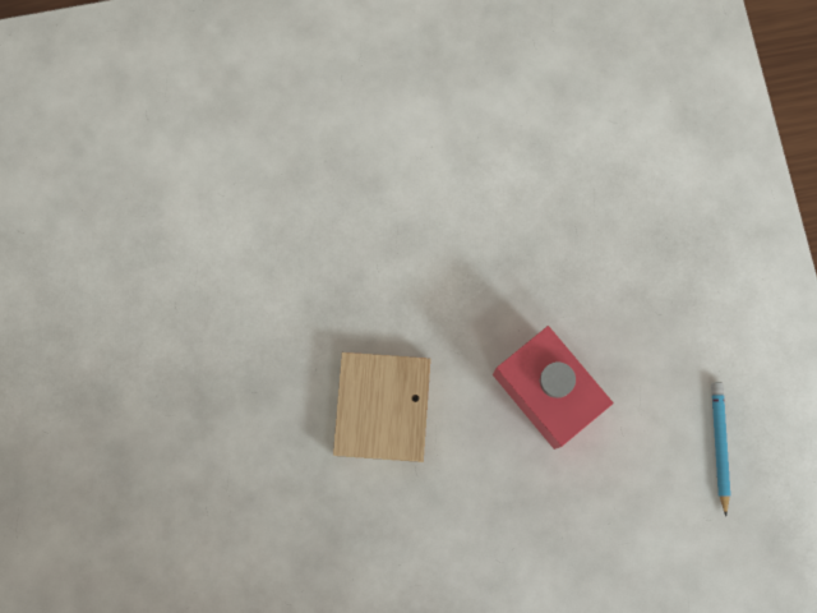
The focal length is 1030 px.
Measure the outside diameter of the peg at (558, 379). roughly 2.7 cm
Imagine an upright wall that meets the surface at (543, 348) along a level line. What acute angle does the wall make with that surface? roughly 90 deg
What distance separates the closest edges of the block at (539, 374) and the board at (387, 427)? roughly 5.3 cm
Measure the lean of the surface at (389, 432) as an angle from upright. roughly 90 deg
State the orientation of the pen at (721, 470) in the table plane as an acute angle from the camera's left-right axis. roughly 89 deg
